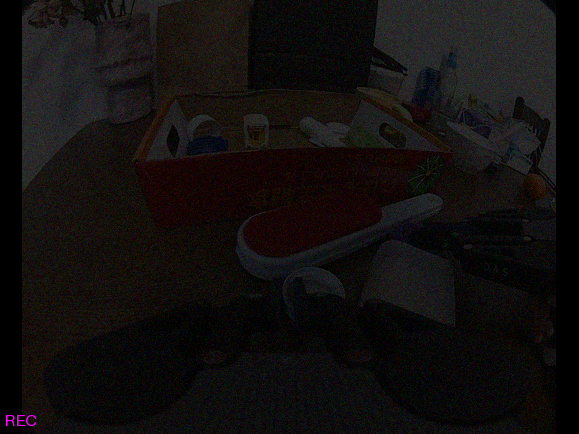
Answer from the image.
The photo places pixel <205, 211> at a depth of 21 centimeters.
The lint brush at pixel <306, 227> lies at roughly 19 centimeters from the camera.
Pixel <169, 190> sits 18 centimeters from the camera.
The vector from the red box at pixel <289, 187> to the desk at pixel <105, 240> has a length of 18 centimeters.
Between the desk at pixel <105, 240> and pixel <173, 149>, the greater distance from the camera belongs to pixel <173, 149>.
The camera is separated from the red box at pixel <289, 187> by 21 centimeters.
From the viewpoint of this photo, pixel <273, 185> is 21 centimeters away.
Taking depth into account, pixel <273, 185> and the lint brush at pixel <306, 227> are 5 centimeters apart.
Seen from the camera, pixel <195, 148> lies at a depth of 29 centimeters.
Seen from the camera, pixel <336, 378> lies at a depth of 5 centimeters.
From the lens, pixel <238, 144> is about 35 centimeters away.
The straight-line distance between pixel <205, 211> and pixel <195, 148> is 13 centimeters.
